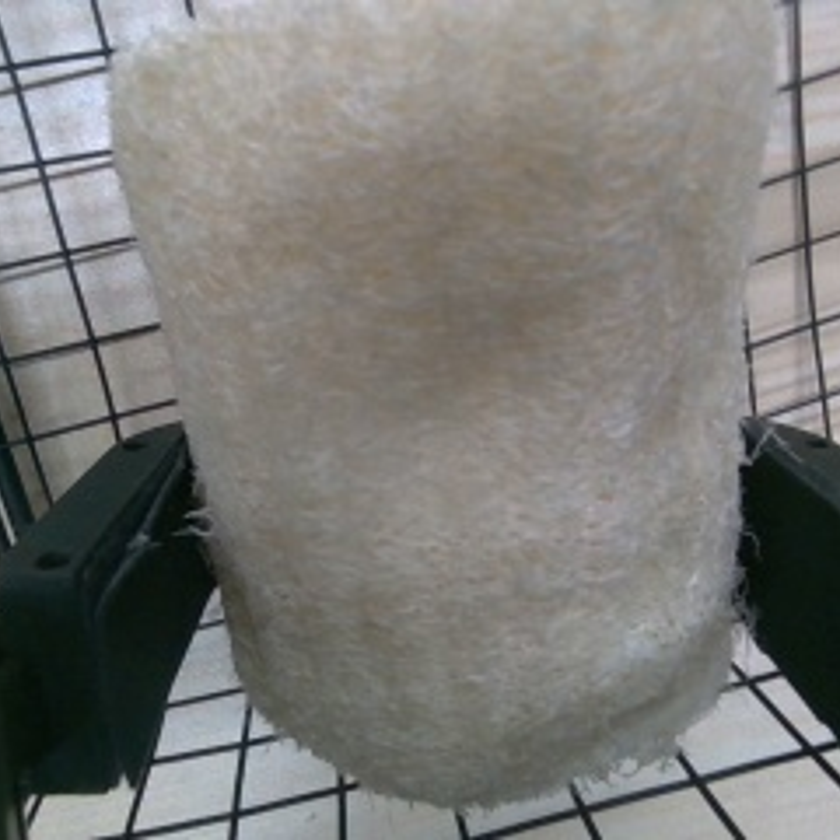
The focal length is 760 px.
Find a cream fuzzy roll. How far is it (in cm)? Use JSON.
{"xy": [439, 183], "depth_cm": 4.8}
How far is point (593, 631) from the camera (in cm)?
6.1
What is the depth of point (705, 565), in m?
0.066
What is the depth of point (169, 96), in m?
0.055
